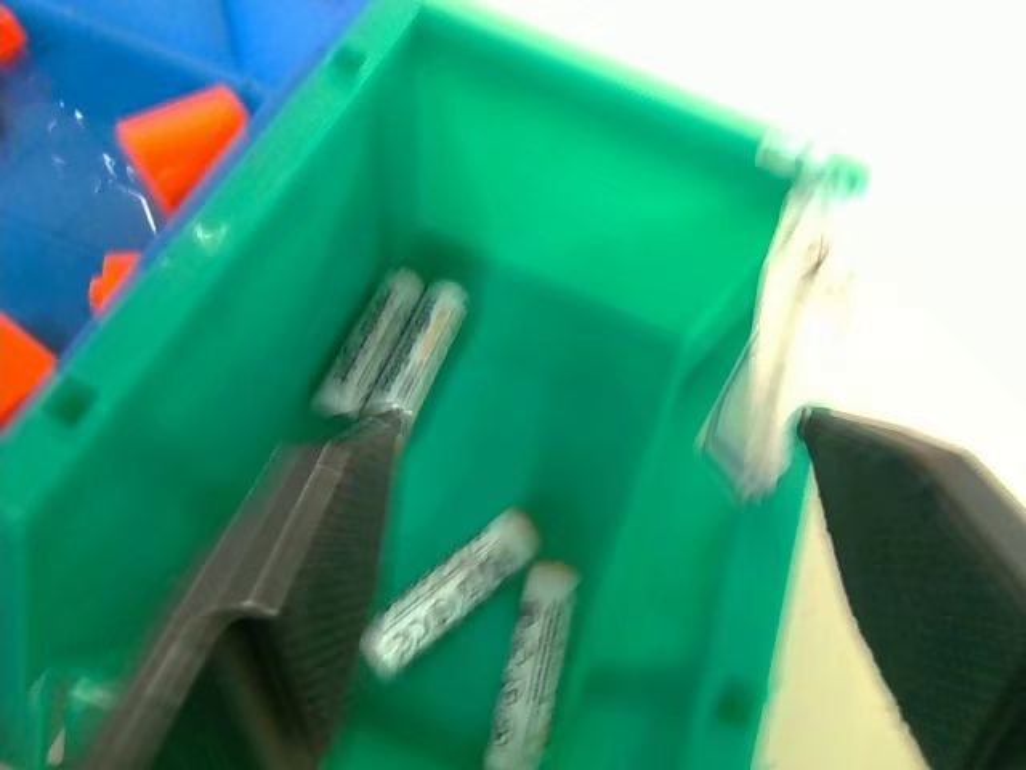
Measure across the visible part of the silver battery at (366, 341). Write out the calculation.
Actual size ≈ 1.3 cm
Edges: (351, 333), (390, 355)
Size in the image = √((390 − 351)² + (355 − 333)²) = 45 px
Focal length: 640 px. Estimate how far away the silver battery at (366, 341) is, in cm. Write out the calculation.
Distance from the camera = focal length × actual size ÷ size in the image = 640 × 1.3 ÷ 45 = 18.5 cm
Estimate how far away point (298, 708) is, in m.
0.061
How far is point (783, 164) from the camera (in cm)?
13.5
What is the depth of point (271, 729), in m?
0.061
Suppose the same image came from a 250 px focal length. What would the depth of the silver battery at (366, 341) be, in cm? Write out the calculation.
Distance from the camera = focal length × actual size ÷ size in the image = 250 × 1.3 ÷ 45 = 7.2 cm
